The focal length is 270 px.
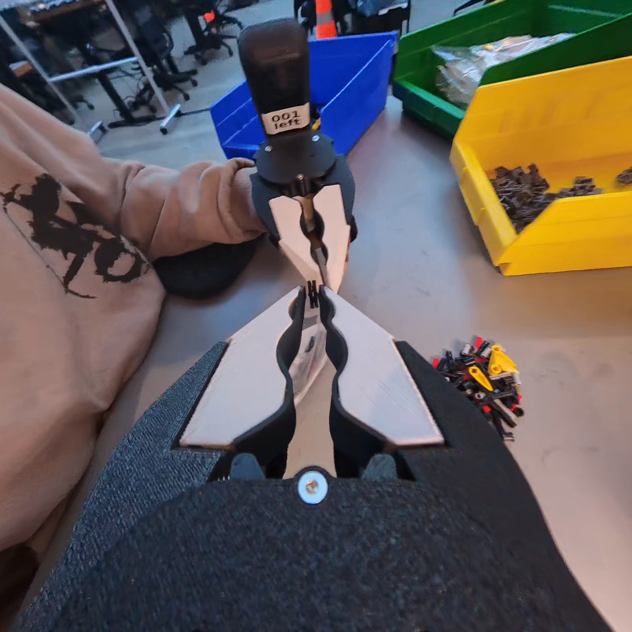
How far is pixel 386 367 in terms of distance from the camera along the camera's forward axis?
8.5cm

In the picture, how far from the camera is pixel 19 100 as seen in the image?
0.273m

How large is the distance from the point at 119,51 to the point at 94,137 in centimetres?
82.7

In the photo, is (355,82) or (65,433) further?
(355,82)

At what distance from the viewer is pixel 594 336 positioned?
0.779 feet

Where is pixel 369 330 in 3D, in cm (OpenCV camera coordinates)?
(2.1, 0.6, 10.1)

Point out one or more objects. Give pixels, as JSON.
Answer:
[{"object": "small black peg", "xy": [311, 293]}]

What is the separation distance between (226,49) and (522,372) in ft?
17.530

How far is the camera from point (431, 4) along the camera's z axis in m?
3.124

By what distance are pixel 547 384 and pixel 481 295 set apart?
0.323ft

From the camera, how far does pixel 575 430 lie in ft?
0.670

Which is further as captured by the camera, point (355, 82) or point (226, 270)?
point (355, 82)

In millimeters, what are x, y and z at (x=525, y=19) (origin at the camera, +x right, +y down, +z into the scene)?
(376, -532, 475)

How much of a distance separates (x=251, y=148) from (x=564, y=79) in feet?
1.306

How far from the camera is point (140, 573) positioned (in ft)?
0.135

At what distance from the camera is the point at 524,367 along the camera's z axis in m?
0.235

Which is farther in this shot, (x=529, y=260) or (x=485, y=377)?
(x=529, y=260)

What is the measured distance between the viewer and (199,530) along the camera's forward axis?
0.046 metres
